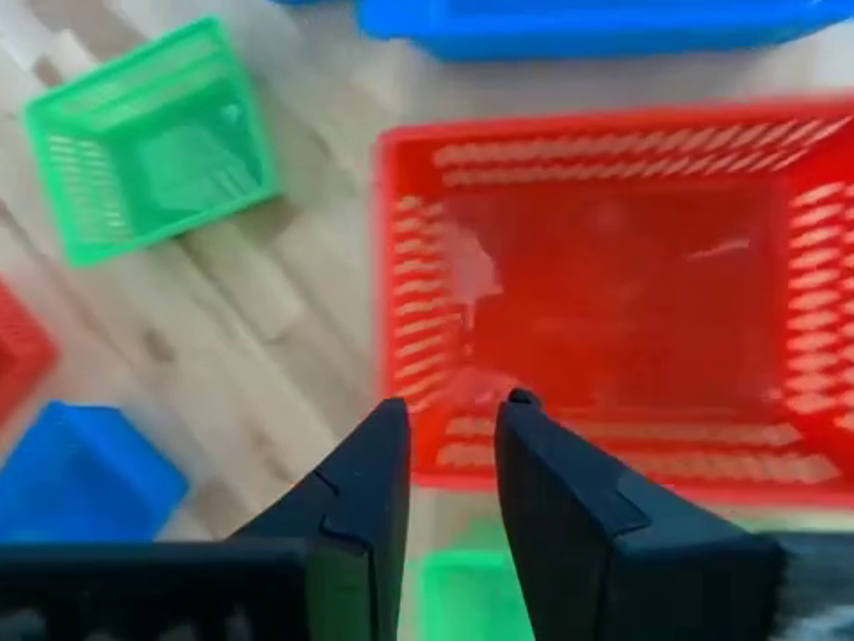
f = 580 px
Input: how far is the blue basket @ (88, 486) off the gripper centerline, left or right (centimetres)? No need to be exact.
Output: Left by 26cm
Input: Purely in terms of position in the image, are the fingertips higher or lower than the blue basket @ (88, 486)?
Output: Higher
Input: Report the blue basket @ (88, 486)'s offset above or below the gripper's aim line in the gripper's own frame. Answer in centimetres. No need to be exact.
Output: Down by 22cm
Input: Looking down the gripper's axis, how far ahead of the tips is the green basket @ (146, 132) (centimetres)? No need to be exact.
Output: 34cm
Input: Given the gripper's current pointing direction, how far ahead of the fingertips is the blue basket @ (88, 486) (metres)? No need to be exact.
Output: 0.28m
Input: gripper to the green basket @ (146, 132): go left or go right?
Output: Left
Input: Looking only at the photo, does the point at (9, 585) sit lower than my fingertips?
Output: Yes
